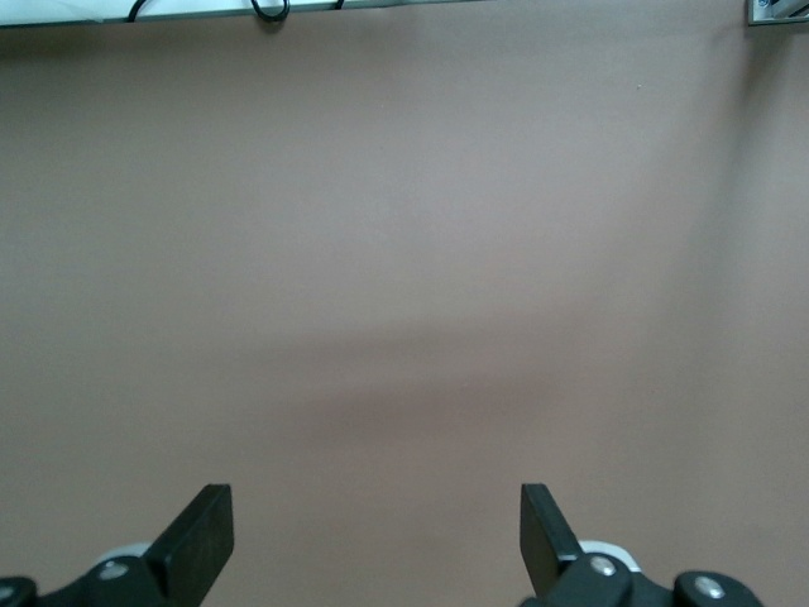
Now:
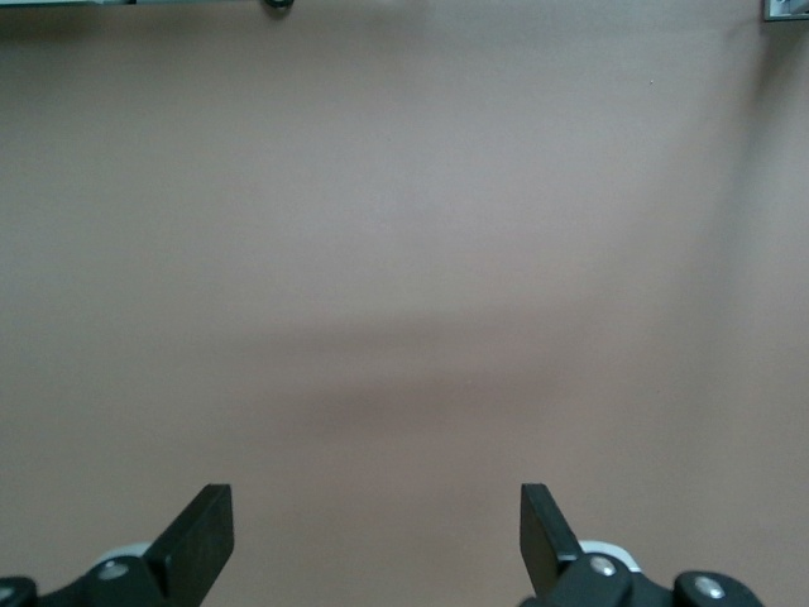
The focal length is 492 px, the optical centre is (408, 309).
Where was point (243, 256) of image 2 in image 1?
[241, 264]
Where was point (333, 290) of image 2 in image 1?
[329, 296]
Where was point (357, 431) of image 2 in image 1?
[355, 435]
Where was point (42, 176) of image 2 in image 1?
[45, 189]
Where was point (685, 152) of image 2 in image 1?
[674, 154]
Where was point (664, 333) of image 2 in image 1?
[657, 333]
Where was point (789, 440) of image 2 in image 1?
[785, 438]
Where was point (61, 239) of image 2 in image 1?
[63, 251]
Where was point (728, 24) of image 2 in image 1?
[713, 29]
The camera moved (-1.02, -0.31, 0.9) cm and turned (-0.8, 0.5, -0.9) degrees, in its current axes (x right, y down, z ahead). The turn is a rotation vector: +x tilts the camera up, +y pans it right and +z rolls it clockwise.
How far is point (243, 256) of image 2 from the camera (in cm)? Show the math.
In image 1: (241, 264)
Lens distortion: small
Without the rotation = (241, 264) rotated by (0.8, -0.5, 0.9) degrees = (237, 254)
Shift in x = 237 − 243 = -6 px, too small to triangulate
Estimated depth ≈ 55.1 cm
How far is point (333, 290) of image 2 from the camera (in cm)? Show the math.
In image 1: (329, 296)
Lens distortion: small
Without the rotation = (329, 296) rotated by (0.8, -0.5, 0.9) degrees = (325, 288)
Shift in x = 325 − 333 = -8 px, too small to triangulate
Estimated depth ≈ 55.9 cm
